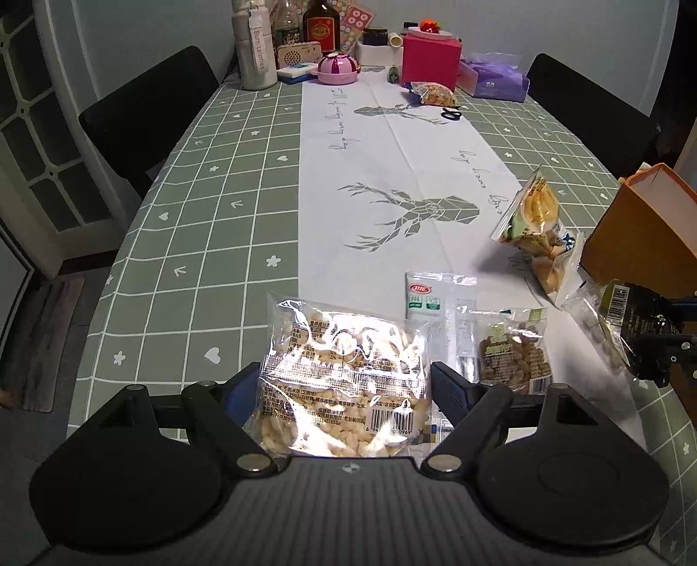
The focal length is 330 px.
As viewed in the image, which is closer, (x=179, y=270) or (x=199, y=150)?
(x=179, y=270)

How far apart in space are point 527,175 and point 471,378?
13.11 inches

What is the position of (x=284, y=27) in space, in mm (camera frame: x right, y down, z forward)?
(-167, -675, 619)

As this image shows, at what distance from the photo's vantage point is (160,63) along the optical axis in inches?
19.18

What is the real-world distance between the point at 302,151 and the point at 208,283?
0.24 m

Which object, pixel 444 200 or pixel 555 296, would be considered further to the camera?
pixel 444 200

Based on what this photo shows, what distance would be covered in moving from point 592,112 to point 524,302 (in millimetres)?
640

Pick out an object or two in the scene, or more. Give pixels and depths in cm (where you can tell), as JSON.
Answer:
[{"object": "clear puff bag", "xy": [343, 374]}, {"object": "white bottle", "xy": [255, 44], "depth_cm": 49.3}, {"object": "counter", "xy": [196, 217], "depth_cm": 33.9}]

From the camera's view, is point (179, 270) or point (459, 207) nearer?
point (179, 270)

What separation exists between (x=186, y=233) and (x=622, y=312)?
1.359 ft

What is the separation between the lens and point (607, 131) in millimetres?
491

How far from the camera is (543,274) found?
0.27 m

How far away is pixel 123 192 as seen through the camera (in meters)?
1.05

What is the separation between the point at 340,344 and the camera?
140mm

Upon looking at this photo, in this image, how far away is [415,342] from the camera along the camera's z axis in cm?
14.6

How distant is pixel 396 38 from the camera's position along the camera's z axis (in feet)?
2.10

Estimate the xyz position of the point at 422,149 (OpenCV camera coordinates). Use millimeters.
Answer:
(103, -199, 420)

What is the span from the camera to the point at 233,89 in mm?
609
